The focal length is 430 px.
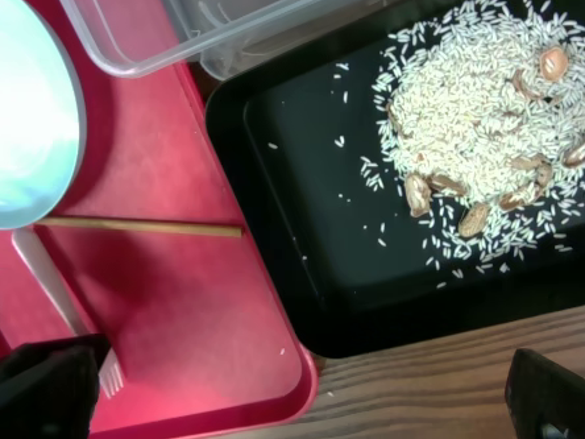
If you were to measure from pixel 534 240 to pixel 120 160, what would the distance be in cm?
28.6

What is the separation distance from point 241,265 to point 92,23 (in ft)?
0.605

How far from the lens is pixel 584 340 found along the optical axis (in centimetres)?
27.3

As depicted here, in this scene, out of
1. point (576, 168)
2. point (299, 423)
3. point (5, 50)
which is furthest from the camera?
point (299, 423)

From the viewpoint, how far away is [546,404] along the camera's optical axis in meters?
0.080

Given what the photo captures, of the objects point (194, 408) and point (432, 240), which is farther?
point (194, 408)

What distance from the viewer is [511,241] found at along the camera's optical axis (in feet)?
0.866

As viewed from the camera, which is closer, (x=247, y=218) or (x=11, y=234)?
(x=247, y=218)

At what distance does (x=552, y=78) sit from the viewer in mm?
229

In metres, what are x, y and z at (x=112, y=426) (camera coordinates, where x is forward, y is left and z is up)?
(0.403, 0.167, -0.193)

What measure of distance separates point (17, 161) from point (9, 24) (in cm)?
9.8

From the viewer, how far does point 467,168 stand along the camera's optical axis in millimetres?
254

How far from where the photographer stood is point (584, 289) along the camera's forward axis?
24.5cm

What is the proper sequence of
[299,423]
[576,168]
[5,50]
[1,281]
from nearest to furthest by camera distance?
[576,168], [5,50], [299,423], [1,281]

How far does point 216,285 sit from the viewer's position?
0.326 meters

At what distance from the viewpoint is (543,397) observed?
8.1 cm

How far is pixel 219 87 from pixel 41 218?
0.601ft

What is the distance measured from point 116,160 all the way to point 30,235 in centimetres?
10.7

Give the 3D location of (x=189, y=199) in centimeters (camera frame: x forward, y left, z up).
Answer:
(31.0, 7.4, 1.4)

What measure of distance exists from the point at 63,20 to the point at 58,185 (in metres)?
0.116

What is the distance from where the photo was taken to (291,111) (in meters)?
0.272

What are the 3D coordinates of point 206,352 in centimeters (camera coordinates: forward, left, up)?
(34.8, 6.9, -10.7)

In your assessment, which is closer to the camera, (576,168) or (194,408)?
(576,168)
